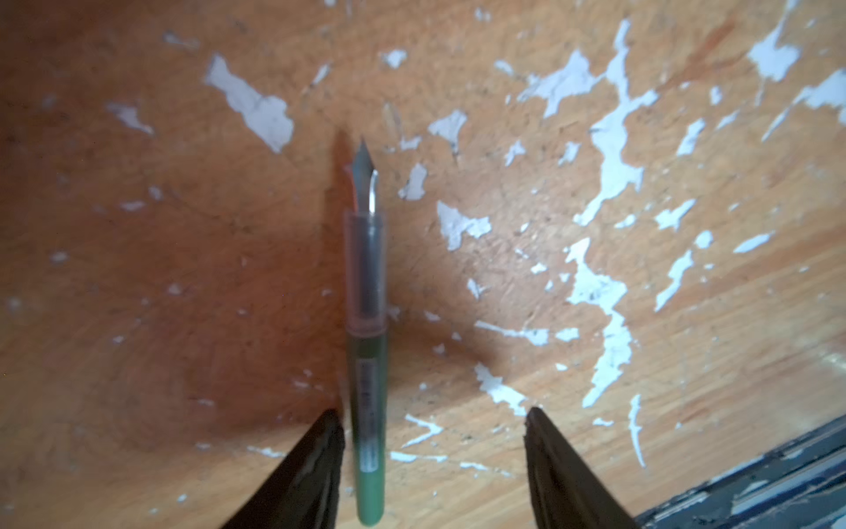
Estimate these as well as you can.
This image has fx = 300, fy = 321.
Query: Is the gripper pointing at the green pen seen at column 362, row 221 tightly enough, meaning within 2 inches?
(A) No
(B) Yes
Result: A
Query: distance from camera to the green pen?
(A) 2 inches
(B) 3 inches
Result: B
